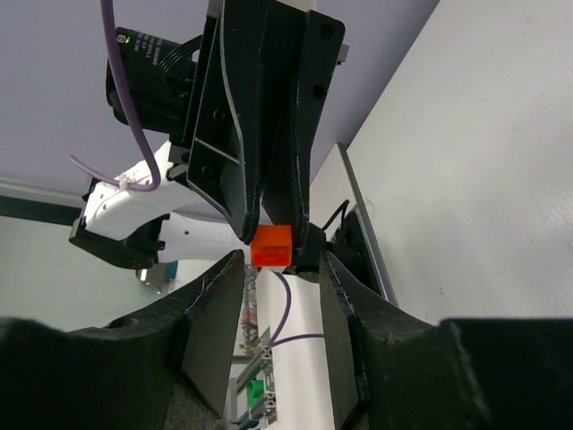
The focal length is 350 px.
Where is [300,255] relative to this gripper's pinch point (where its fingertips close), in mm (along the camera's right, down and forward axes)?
(16, 48, 403)

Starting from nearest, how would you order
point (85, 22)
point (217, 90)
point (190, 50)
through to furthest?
point (217, 90) → point (190, 50) → point (85, 22)

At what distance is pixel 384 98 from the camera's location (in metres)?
0.657

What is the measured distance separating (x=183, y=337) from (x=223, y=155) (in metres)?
0.114

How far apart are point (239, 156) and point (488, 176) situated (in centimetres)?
36.1

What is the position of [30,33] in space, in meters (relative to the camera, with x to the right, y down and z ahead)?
(-0.416, -0.284, 0.551)

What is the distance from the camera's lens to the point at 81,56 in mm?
583

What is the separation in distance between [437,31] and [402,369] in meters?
0.624

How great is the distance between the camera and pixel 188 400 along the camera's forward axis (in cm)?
7.5

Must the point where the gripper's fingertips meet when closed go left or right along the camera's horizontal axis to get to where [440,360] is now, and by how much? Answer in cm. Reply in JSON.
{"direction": "right", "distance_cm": 2.0}

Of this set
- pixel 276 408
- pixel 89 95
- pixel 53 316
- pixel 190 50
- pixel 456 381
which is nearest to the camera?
pixel 456 381

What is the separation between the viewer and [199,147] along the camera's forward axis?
0.593ft

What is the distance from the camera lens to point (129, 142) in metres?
0.724

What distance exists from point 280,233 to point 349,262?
49.1 cm

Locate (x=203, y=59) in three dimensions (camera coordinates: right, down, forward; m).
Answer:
(-0.049, -0.083, 0.190)

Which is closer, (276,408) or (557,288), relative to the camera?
(557,288)

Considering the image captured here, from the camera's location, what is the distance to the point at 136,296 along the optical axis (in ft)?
8.474

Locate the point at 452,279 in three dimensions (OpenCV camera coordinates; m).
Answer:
(0.198, 0.083, 0.435)

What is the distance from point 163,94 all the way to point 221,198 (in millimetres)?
122

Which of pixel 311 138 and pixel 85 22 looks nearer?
pixel 311 138

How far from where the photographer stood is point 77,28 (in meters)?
0.548

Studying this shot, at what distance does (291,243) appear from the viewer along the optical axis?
13.2 cm

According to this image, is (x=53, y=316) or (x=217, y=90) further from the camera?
(x=53, y=316)

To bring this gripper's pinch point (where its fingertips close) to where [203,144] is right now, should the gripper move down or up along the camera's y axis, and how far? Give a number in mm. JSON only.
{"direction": "up", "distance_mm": 53}

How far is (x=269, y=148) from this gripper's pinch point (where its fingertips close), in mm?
55

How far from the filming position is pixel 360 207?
657 millimetres

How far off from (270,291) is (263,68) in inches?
36.96
